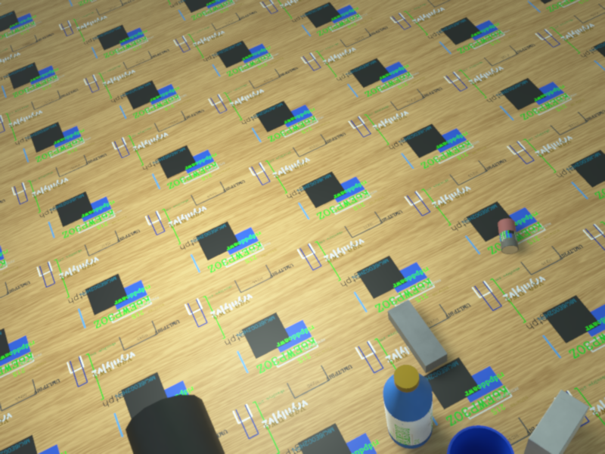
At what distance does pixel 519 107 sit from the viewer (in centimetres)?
131.6

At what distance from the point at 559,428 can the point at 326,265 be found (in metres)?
0.430

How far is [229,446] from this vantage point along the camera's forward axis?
1.045 m

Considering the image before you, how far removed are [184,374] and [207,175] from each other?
14.84 inches

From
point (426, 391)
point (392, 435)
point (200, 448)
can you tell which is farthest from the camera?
point (392, 435)

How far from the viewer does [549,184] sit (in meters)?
1.215

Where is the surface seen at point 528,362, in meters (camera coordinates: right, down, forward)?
(0.320, 0.190, 1.052)

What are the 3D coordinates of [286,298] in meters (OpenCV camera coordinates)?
(-0.025, 0.112, 1.166)

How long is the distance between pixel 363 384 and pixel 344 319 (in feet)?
0.352

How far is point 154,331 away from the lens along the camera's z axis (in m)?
1.166

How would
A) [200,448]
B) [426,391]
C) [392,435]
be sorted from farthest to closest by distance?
[392,435], [426,391], [200,448]

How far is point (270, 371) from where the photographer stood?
1100 millimetres

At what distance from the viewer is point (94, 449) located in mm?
1071

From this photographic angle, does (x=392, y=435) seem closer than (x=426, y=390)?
No

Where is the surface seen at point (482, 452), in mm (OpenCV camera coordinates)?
(232, 290, 962)

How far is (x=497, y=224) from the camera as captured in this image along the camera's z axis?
1.171 m

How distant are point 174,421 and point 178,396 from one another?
0.076ft

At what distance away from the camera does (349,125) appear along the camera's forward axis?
4.423ft

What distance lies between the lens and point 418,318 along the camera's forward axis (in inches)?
42.74

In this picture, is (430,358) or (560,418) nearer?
(560,418)

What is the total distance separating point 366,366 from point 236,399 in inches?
7.67

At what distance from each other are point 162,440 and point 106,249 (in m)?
0.736
